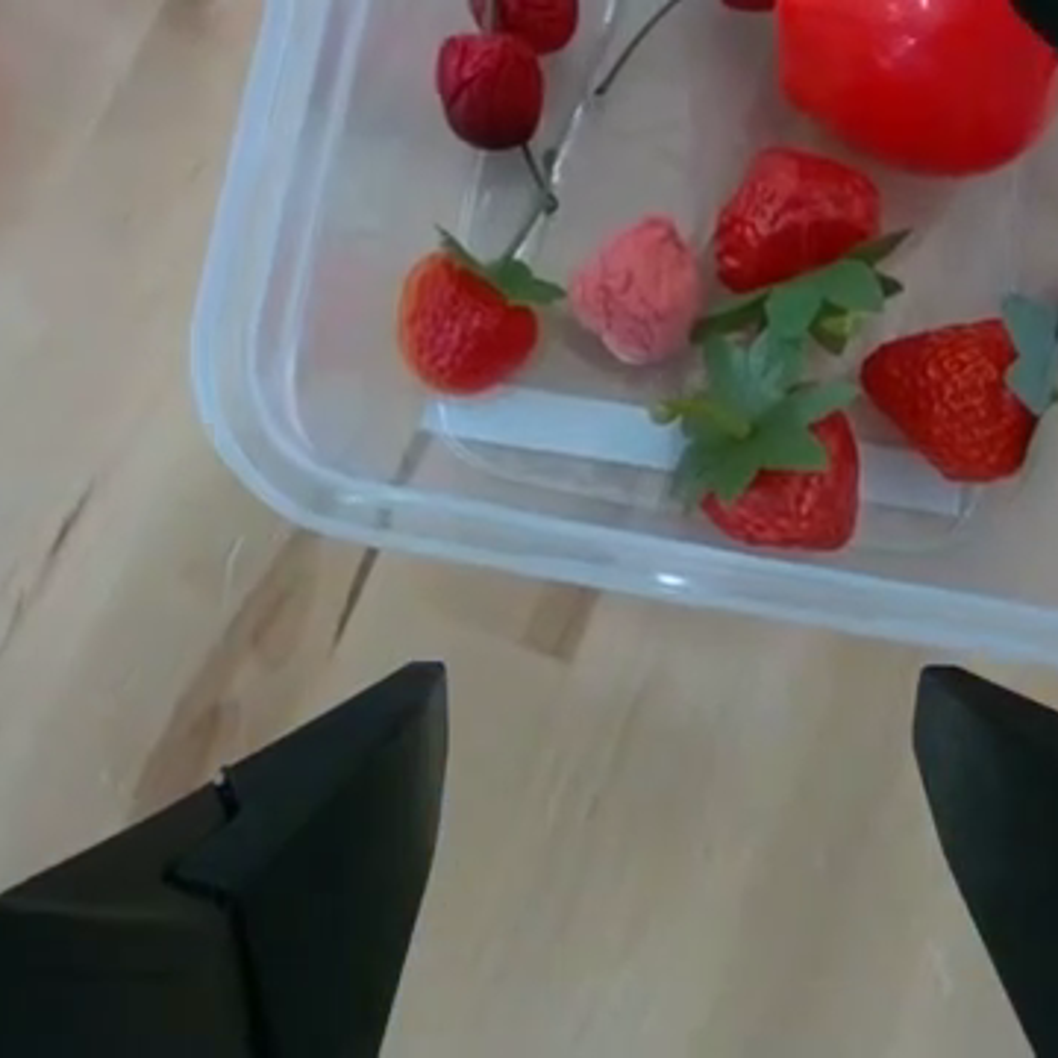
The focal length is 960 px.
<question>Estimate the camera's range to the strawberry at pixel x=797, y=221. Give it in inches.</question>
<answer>Roughly 7.1 in.</answer>
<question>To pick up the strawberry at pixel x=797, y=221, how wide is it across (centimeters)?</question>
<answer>Roughly 3.1 cm.</answer>
